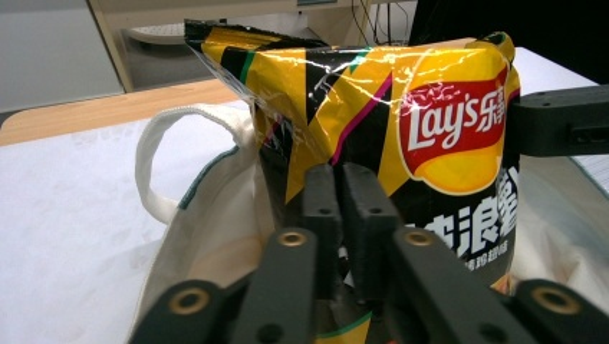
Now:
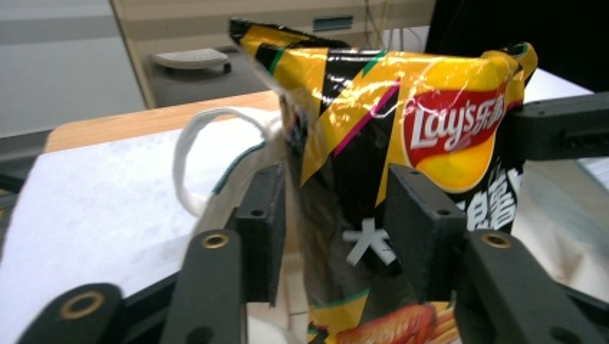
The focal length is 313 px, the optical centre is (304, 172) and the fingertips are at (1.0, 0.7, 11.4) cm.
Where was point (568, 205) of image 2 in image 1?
[562, 206]
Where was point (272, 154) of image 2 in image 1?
[246, 159]
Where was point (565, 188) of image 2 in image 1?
[558, 186]
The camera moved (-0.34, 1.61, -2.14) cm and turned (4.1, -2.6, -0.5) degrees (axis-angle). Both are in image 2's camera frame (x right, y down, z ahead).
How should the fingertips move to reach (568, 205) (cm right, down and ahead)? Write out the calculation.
Same point in image 1: (562, 206)
Lens distortion: small
Corrected for the turn = (562, 206) rotated by (-4.1, 2.6, 0.5) degrees = (589, 233)
Shift in y = 233 - 205 = 28 px
Pixels from centre = 233 - 172 = 61 px
Depth = (focal length × move down - pixels from centre × move ahead) / shift = (313 × 1.61 - 61 × (-2.14)) / 28 = (503.93 - (-130.54)) / 28 = 634.47 / 28 = 22.7 cm
Right of the camera ≈ 19.3 cm
Down from the camera ≈ 2.5 cm
From the fingertips = (right, down, depth) - fingertips = (19.3, 2.5, 22.7) - (1.0, 0.7, 11.4) = (18.3, 1.8, 11.3) cm
Is that point where the fingertips would close? no
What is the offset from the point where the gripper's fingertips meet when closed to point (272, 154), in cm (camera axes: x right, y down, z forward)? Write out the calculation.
Same point in image 1: (246, 159)
Lens distortion: small
Corrected for the turn = (246, 159) rotated by (-4.1, 2.6, 0.5) degrees = (261, 181)
Shift in y = 181 - 154 = 27 px
Pixels from centre = 181 - 172 = 9 px
Depth = (focal length × move down - pixels from centre × move ahead) / shift = (313 × 1.61 - 9 × (-2.14)) / 27 = (503.93 - (-19.26)) / 27 = 523.19 / 27 = 19.4 cm
Right of the camera = (x - centre x) × depth / focal length = (272 - 304) × 19.4 / 313 = -2.0 cm
Down from the camera = (y - centre y) × depth / focal length = (154 - 172) × 19.4 / 313 = -1.1 cm
From the fingertips = (right, down, depth) - fingertips = (-2.0, -1.1, 19.4) - (1.0, 0.7, 11.4) = (-3.0, -1.8, 8.0) cm
Is that point where the fingertips would close? no
